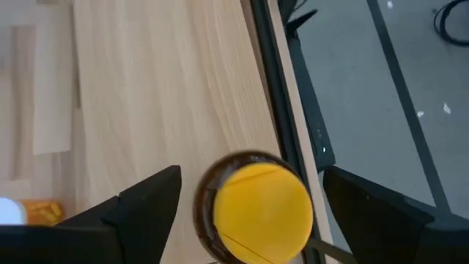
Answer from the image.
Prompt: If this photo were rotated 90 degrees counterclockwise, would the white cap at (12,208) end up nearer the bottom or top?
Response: bottom

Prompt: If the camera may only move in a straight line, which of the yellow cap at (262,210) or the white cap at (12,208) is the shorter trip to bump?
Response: the yellow cap

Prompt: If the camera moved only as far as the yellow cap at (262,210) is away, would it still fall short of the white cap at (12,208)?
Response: yes

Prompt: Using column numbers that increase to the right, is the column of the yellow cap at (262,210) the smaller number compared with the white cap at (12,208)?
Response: no

